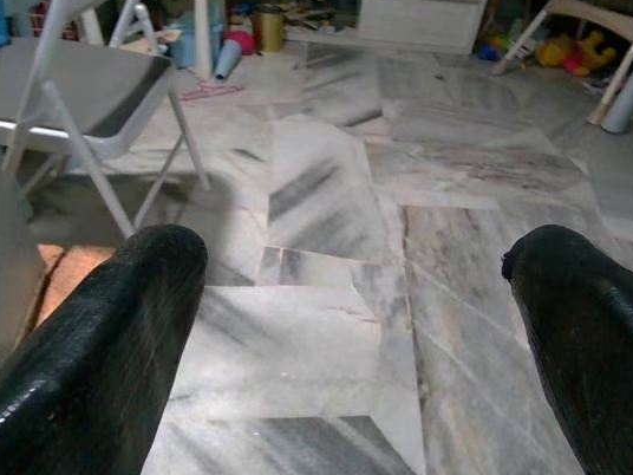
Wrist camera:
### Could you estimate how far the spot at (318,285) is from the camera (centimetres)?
The spot at (318,285) sits about 114.8 centimetres away.

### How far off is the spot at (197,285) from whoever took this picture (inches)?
About 4.0 inches from the camera.

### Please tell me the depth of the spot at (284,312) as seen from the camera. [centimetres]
The spot at (284,312) sits about 107.7 centimetres away.

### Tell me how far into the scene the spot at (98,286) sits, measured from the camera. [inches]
Maybe 2.8 inches.

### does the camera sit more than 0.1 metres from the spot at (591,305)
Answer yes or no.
no

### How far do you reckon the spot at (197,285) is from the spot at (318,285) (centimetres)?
About 105.4 centimetres apart.

